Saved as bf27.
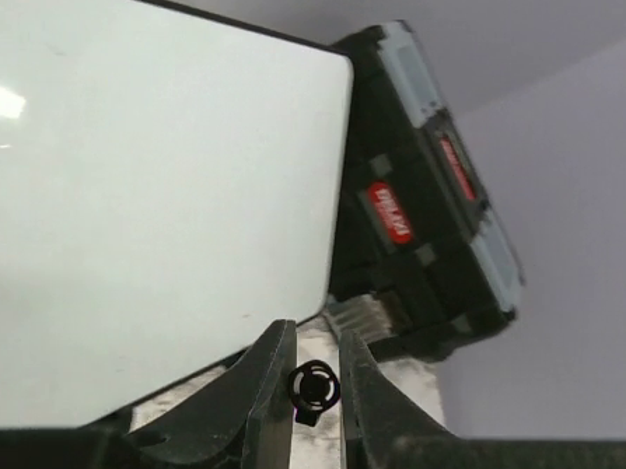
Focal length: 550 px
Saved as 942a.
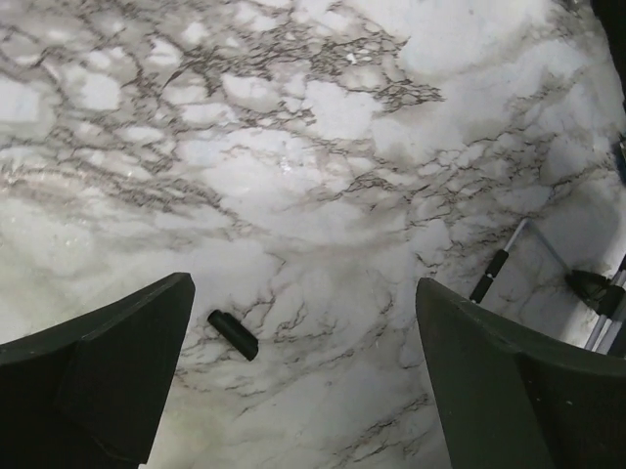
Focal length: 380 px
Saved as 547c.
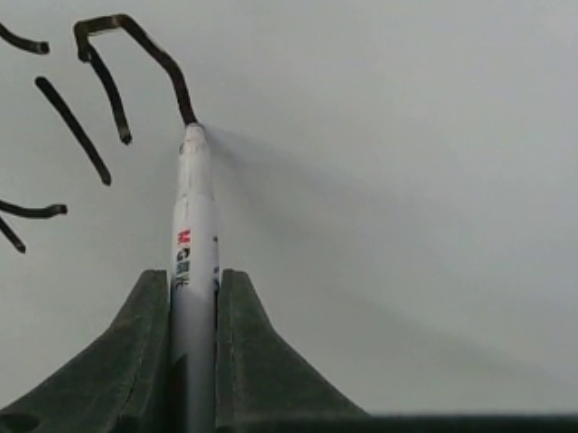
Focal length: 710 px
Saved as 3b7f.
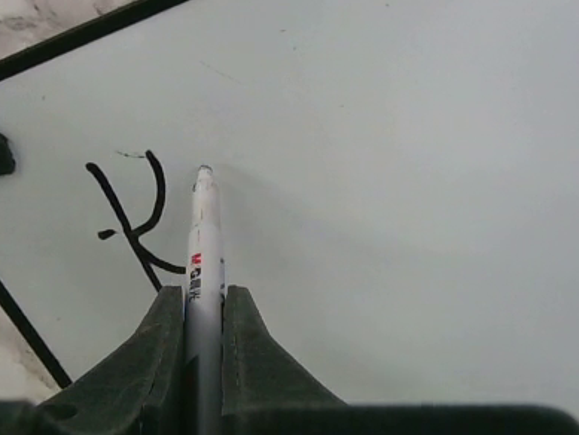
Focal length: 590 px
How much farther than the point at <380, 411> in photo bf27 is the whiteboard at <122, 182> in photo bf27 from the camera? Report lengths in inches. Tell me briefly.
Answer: 11.6 inches more distance.
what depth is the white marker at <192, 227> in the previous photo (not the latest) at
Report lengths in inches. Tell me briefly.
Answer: I'd say 6.1 inches.
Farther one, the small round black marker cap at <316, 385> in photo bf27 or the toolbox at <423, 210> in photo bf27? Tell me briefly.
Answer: The toolbox is deeper.
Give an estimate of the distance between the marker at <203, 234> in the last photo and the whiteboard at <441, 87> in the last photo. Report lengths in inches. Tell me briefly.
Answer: Best guess: 3.4 inches.
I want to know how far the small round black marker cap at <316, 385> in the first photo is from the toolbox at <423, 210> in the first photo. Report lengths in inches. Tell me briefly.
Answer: Around 20.9 inches, point to point.
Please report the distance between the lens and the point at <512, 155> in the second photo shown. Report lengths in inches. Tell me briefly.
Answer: Close to 14.2 inches.
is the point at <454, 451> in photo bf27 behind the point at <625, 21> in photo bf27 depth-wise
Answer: no
